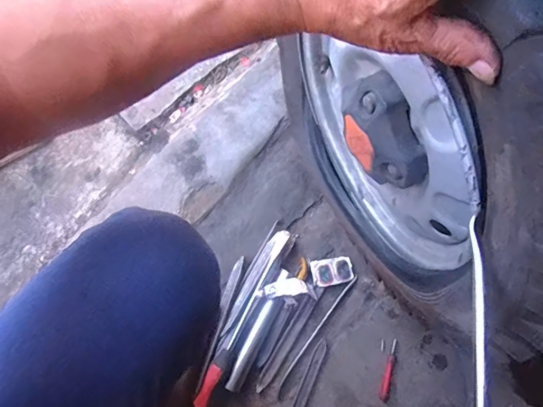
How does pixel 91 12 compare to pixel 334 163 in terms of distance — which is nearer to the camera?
pixel 91 12

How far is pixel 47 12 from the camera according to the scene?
21.4cm

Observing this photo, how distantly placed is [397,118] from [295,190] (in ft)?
1.078

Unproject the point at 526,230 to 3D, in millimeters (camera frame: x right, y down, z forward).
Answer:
(153, 16, 249)

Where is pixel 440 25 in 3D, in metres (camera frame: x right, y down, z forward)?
(0.092, -0.097, 0.233)

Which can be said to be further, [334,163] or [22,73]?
[334,163]

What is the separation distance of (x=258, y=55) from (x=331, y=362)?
518mm

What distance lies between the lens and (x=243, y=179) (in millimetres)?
678

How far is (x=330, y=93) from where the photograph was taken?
0.556 m

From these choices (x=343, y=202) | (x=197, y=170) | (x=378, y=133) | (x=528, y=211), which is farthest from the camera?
(x=197, y=170)

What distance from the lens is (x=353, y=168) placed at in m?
0.586

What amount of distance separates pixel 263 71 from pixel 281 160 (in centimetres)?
15.2

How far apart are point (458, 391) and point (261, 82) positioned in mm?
584

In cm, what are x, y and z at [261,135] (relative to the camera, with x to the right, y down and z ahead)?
(-1.5, -10.9, 68.3)

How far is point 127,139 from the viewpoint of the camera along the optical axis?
2.310 feet

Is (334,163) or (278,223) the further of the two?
(278,223)

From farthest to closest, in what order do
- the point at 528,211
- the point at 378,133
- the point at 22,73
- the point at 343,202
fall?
1. the point at 343,202
2. the point at 378,133
3. the point at 528,211
4. the point at 22,73

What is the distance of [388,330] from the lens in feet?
2.151

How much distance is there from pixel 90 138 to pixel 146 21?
545 mm

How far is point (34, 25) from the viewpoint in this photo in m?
0.213

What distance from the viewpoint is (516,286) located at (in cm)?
27.0

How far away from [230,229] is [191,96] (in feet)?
0.772

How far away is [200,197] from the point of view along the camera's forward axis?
0.660 metres
